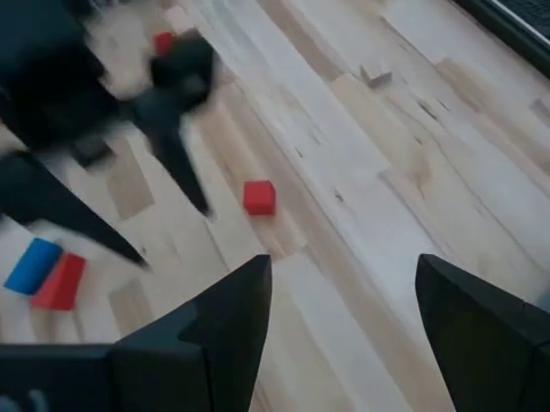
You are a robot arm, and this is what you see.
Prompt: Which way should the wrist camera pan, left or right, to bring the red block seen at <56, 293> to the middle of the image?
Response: left

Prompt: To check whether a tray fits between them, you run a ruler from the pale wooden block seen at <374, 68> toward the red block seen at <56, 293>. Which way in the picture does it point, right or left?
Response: left

